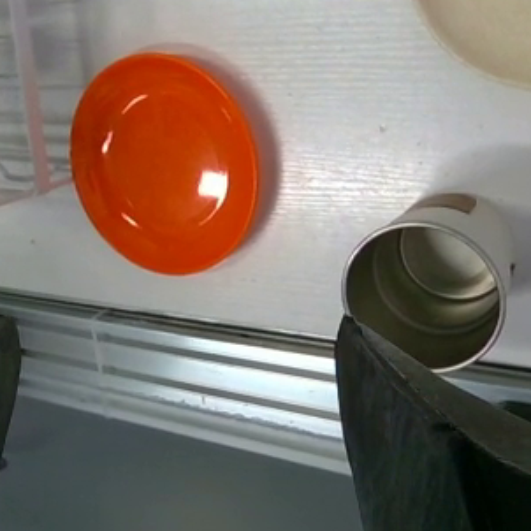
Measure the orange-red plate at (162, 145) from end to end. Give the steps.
Actual size ≈ 14.9 cm
Opposite edges: (164, 55), (164, 273)
Size in the image = 273 − 55 = 218 px
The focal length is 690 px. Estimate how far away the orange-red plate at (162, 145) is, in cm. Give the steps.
Distance = focal length × actual size / size in the image = 690 × 14.9 / 218 = 47.2 cm
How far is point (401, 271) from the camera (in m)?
0.399
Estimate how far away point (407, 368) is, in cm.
11.1
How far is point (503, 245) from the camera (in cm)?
35.2
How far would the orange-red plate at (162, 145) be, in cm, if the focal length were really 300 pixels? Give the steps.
Distance = focal length × actual size / size in the image = 300 × 14.9 / 218 = 20.5 cm
